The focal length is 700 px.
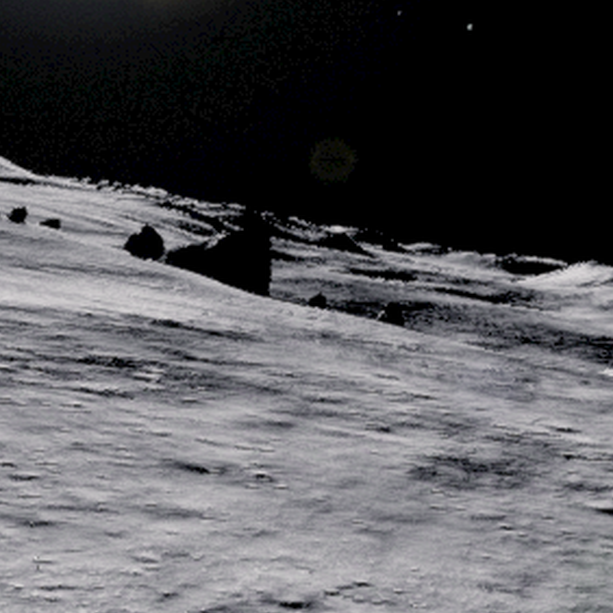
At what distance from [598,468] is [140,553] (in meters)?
15.0

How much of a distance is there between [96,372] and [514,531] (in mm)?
13403

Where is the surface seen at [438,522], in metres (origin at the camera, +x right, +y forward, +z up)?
(2.81, 14.49, -4.47)

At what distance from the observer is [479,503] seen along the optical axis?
16.1 metres

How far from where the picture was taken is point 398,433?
21142mm

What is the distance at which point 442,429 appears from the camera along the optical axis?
74.0 feet

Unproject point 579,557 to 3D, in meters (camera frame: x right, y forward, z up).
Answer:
(5.55, 13.73, -5.06)

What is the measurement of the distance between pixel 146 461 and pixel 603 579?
943 cm

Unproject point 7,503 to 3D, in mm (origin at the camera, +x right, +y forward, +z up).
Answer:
(-4780, 12462, -3202)

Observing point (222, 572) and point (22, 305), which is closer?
point (222, 572)

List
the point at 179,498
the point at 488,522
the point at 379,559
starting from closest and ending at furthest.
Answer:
1. the point at 379,559
2. the point at 179,498
3. the point at 488,522

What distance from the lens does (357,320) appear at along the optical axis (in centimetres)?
4723

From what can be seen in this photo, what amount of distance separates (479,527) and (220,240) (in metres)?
58.9

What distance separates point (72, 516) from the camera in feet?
40.4

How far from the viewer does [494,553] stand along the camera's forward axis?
43.7 feet

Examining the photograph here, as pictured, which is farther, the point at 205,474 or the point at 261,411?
the point at 261,411

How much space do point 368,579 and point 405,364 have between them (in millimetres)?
22610

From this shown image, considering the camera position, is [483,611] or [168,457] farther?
[168,457]

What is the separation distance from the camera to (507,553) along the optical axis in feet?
44.0

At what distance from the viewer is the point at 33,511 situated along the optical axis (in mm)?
12261

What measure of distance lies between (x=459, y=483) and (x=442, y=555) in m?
4.68

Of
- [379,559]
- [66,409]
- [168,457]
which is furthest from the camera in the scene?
[66,409]

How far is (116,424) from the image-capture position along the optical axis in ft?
57.9
